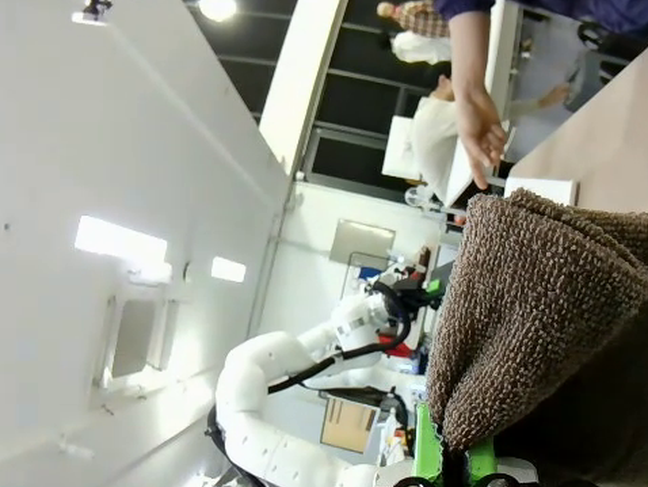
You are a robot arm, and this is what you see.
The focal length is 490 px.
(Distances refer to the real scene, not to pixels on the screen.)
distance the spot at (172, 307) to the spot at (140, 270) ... 0.6 meters
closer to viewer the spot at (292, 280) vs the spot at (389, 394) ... the spot at (389, 394)
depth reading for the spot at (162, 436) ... 3.7 meters
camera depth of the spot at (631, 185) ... 0.5 meters
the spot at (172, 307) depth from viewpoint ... 3.5 meters
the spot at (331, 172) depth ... 6.4 meters
